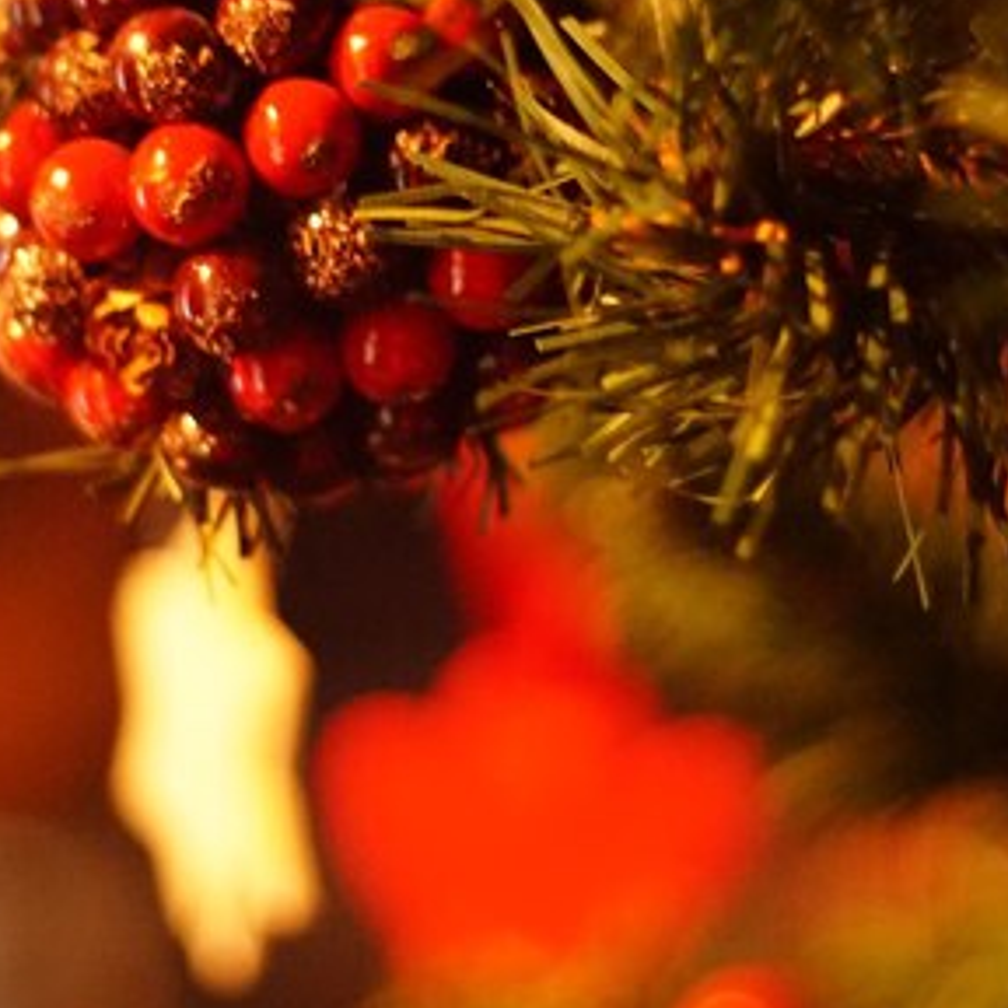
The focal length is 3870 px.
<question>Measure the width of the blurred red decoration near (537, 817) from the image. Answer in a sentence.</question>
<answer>The width across the blurred red decoration near (537, 817) works out to 0.049m.</answer>
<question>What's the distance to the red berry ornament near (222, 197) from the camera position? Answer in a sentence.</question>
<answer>Measured from the camera, the red berry ornament near (222, 197) is 0.364m away.</answer>
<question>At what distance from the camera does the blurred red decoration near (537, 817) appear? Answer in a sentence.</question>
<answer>Judging by eye, the blurred red decoration near (537, 817) is 0.594m from the camera.</answer>
